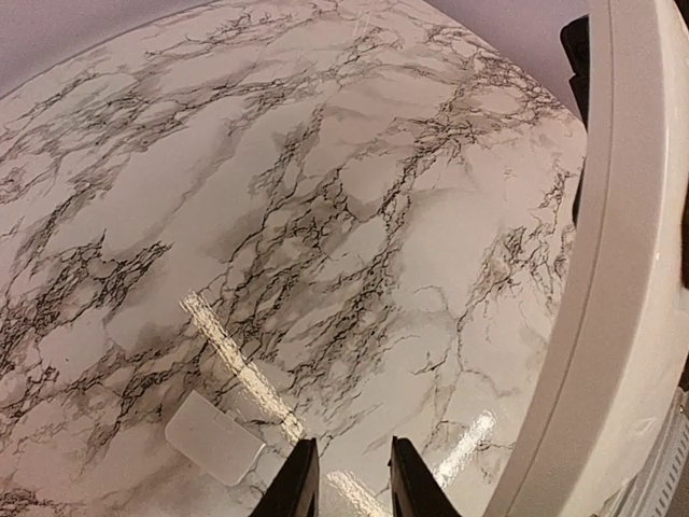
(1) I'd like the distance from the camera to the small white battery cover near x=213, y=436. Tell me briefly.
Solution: Maybe 17.8 cm.
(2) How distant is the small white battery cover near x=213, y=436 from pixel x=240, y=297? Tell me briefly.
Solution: 9.3 cm or so.
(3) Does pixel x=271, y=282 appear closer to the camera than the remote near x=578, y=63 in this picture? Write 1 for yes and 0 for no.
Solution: 0
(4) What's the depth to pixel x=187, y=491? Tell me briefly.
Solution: 17.4 cm.
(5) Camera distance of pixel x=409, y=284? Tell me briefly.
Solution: Estimated at 26.6 cm.
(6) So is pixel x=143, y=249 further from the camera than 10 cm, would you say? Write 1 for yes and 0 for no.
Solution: 1
